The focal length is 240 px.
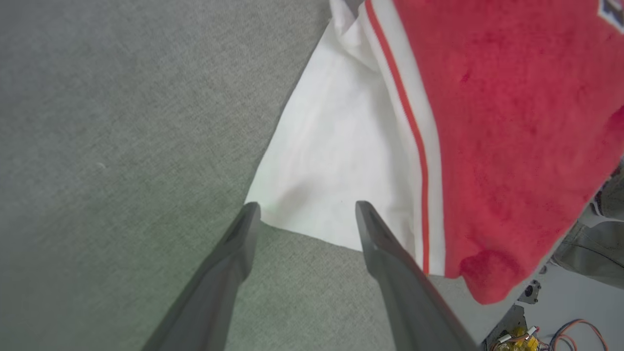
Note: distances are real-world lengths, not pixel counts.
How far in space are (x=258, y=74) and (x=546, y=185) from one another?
6.86 inches

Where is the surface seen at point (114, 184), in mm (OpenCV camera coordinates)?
(-104, 7, 125)

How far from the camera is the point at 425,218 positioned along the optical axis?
15.1cm

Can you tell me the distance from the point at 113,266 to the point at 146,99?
9.1 centimetres

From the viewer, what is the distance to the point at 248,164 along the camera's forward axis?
0.462 feet

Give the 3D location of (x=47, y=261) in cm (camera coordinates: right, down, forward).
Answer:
(-13.5, 4.7, 11.6)

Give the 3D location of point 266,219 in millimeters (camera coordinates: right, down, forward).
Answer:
(-25, 29, 141)

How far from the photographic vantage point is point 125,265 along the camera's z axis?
0.124 metres

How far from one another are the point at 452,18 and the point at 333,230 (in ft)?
0.438

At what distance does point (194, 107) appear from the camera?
5.37 inches

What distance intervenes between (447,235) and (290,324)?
10.9cm

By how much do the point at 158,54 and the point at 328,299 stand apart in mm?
179

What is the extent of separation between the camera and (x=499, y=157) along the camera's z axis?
5.01 inches

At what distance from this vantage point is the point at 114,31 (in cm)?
13.2

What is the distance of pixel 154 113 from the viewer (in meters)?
0.132

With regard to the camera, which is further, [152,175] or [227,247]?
[152,175]

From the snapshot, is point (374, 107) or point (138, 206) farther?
point (374, 107)

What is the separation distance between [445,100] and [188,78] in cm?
14.5

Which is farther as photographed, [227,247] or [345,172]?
[345,172]

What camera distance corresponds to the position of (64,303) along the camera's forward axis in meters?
0.117

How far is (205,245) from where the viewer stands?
0.133 meters
